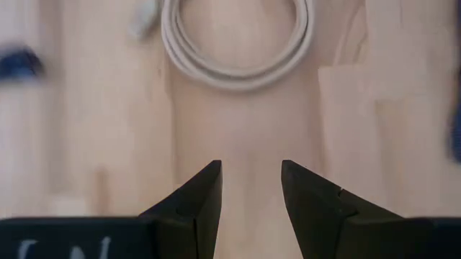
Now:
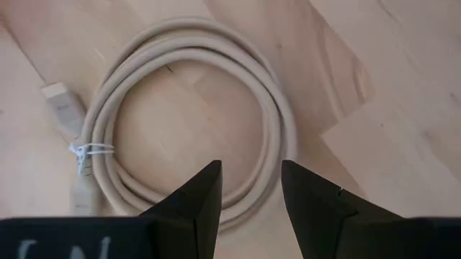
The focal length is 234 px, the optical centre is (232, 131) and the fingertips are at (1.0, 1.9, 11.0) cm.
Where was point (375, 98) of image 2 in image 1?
[364, 64]
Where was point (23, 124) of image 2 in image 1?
out of view
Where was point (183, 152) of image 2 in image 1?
[228, 27]
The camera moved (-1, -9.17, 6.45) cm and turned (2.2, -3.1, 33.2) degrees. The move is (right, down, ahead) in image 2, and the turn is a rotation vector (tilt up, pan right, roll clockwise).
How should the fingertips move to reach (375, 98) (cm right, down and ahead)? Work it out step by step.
Match in image 1: (364, 64)
Lens distortion: small
With the camera's turn undone = (364, 64) rotated by (-2.2, 3.1, -33.2) degrees = (321, 6)
Disparity in y = 6 − 98 = -92 px
Pixels from centre = 6 − 131 = -125 px
Depth = (focal length × move down − pixels from centre × move ahead) ÷ disparity = (234 × (-9.17) − (-125) × 6.45) ÷ (-92) = (-2145.78 − (-806.25)) ÷ (-92) = -1339.53 ÷ (-92) = 14.6 cm
Right of the camera = (x − centre x) × depth ÷ focal length = (375 − 232) × 14.6 ÷ 234 = 8.9 cm
Down from the camera = (y − centre y) × depth ÷ focal length = (98 − 131) × 14.6 ÷ 234 = -2.1 cm
Offset = (right, down, depth) − fingertips = (8.9, -2.1, 14.6) − (1.0, 1.9, 11.0) = (7.9, -4.0, 3.6) cm
Is that point where the fingertips would close? no
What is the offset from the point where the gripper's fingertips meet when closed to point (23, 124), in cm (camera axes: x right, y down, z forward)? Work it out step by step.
Match in image 1: out of view, so can't triangulate
Estimated depth ≈ 18.8 cm
Right of the camera ≈ -17.0 cm
Down from the camera ≈ -0.6 cm
Offset = (right, down, depth) − fingertips = (-17.0, -0.6, 18.8) − (1.0, 1.9, 11.0) = (-18.0, -2.5, 7.8) cm
Is that point where the fingertips would close? no
